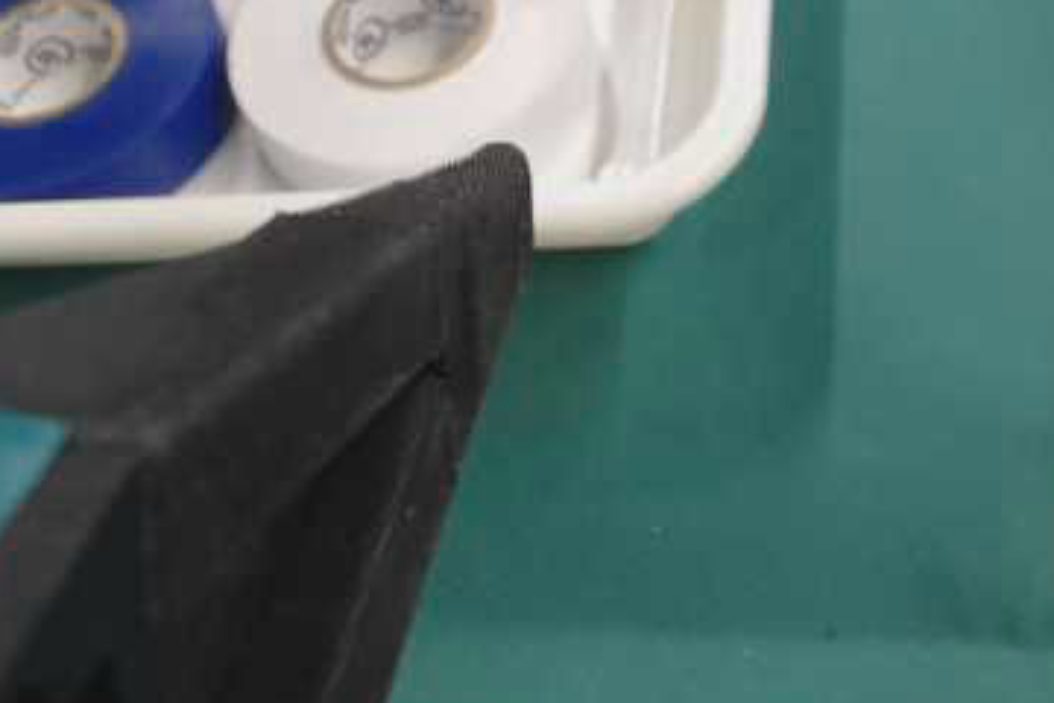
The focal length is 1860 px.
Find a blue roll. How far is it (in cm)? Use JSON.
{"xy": [62, 71], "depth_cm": 39.2}
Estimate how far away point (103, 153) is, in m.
0.373
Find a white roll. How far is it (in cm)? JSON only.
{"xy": [420, 33], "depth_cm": 40.9}
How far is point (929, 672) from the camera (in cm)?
30.6
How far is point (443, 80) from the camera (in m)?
0.376
